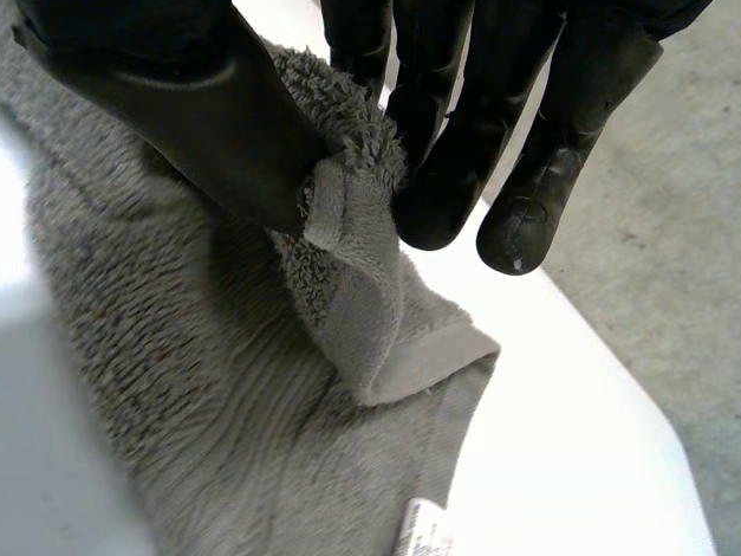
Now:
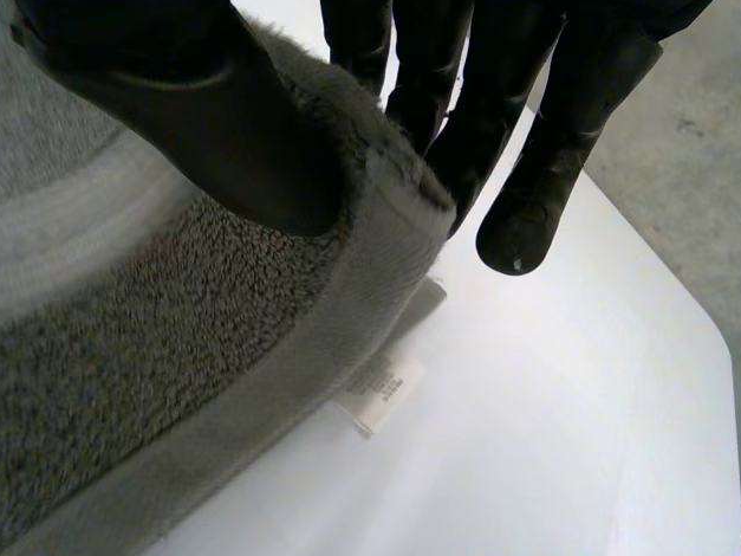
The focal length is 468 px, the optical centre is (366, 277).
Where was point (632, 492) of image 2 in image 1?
out of view
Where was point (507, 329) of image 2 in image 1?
[526, 416]
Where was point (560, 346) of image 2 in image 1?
[567, 433]
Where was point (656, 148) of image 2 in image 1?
[606, 256]
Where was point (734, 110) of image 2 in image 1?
[667, 228]
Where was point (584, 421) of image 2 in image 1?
[600, 509]
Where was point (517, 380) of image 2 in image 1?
[543, 466]
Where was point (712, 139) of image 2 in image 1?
[651, 250]
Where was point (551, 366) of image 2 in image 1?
[565, 453]
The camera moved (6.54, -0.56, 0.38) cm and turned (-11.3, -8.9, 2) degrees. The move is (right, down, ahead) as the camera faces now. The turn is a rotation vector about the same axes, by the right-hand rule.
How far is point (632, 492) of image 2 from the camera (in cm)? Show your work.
Same point in image 1: out of view, so can't triangulate
Depth by eye ≈ 28.7 cm
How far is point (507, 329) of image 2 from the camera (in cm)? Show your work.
Same point in image 1: (526, 416)
Lens distortion: small
Corrected for the turn = (526, 416) rotated by (11.3, 8.9, -2) degrees = (608, 319)
Shift in x = 608 - 507 = 101 px
Pixels from centre = 608 - 366 = 242 px
Depth = (focal length × move right - pixels from centre × move ahead) / shift = (468 × 6.54 - 242 × 0.38) / 101 = (3060.72 - 91.96) / 101 = 2968.76 / 101 = 29.4 cm
